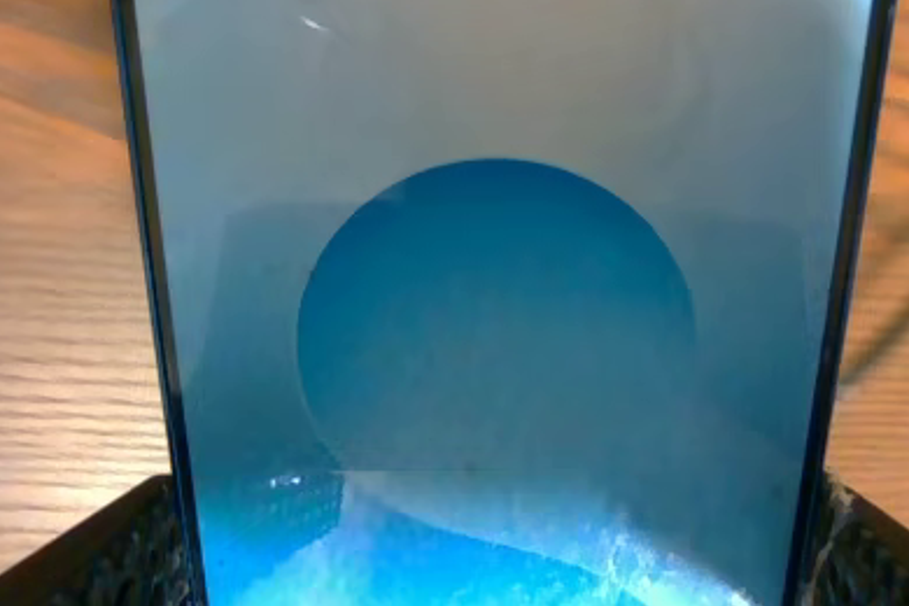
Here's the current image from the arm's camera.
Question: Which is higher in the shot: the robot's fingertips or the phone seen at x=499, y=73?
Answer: the phone seen at x=499, y=73

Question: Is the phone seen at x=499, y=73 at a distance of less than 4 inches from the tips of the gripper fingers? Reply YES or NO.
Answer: YES

